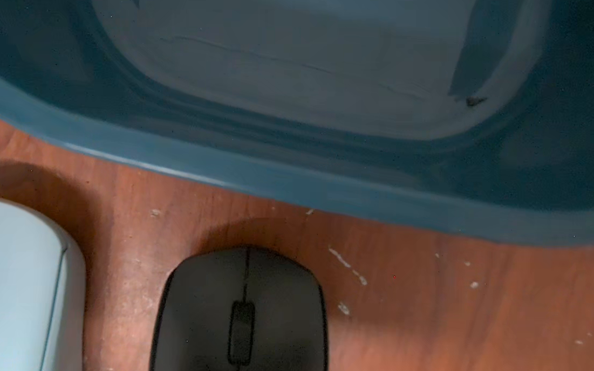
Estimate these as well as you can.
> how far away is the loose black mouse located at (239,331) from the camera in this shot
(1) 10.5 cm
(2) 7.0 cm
(1)
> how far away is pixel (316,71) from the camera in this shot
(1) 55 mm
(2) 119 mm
(2)
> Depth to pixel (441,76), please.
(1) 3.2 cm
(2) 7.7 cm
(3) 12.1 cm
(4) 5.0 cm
(3)
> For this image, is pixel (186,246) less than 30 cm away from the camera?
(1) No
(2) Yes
(2)
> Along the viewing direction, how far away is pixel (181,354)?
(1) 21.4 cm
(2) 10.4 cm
(2)
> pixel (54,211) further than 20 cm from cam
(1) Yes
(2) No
(2)
